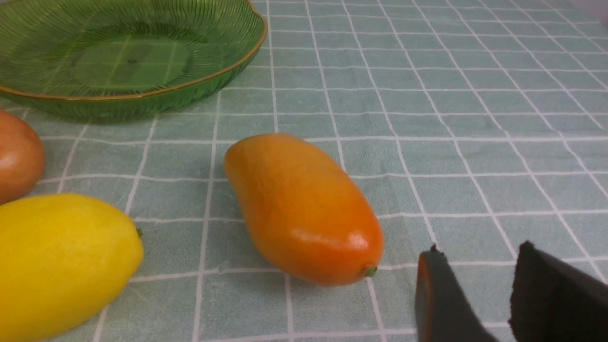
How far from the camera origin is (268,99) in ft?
1.25

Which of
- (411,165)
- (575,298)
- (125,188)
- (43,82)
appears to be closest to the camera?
(575,298)

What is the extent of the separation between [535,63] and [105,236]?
44.8cm

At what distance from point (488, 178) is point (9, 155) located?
0.31 metres

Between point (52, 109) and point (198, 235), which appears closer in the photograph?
point (198, 235)

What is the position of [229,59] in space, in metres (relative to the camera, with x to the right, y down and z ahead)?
(-0.078, -0.112, 0.402)

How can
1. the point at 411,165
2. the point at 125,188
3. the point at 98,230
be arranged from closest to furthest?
1. the point at 98,230
2. the point at 125,188
3. the point at 411,165

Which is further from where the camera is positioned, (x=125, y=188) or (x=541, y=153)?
(x=541, y=153)

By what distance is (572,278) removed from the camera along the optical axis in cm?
9.4

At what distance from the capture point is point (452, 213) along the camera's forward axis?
292 mm

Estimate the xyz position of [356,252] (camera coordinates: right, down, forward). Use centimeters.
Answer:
(2.0, 3.5, 20.2)

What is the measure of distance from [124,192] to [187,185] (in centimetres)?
4.0

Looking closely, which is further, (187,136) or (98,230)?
(187,136)

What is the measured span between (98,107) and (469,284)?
27.2cm

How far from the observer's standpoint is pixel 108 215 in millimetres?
204

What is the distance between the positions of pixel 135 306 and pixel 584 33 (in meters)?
0.58

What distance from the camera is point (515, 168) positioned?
1.080ft

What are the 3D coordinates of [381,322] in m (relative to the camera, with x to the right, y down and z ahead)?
(0.036, 0.076, 0.230)

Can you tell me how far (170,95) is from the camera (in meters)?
0.32

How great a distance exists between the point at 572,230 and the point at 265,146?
209 millimetres

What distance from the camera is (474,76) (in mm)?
433

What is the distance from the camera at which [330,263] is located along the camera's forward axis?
20.2cm

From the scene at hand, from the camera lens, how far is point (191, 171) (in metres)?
0.30
